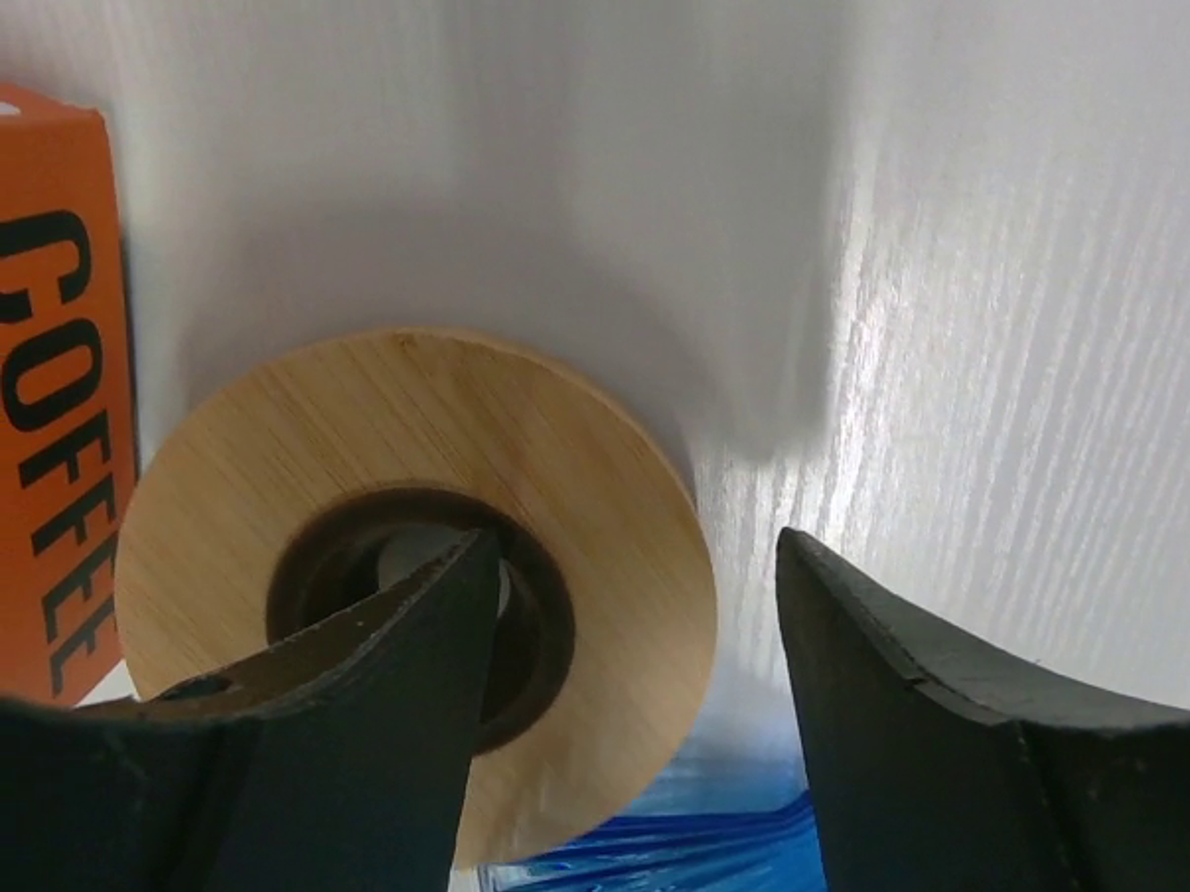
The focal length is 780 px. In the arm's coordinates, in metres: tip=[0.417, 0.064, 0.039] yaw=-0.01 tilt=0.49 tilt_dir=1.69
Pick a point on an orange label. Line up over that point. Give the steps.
Orange label: pixel (68, 427)
Going straight down, the gripper lands at: (634, 544)
Error right in the image ≈ -0.105 m
Error up in the image ≈ 0.025 m
Image right, in the arm's axes = (cos(yaw), sin(yaw)) = (cos(-0.01), sin(-0.01)) = (1.000, -0.010)
Image up, in the arm's axes = (-sin(yaw), cos(yaw)) = (0.010, 1.000)
Move = error right × image right + error up × image up = -0.105 × (1.000, -0.010) + 0.025 × (0.010, 1.000) = (-0.105, 0.026) m
New position = tip + move = (0.417, 0.064) + (-0.105, 0.026) = (0.312, 0.090) m
Distance to move = √((-0.105)² + 0.026²) = 0.108 m
Lined up before the move (within 0.02 m)? 0.108 ≥ 0.02, so no
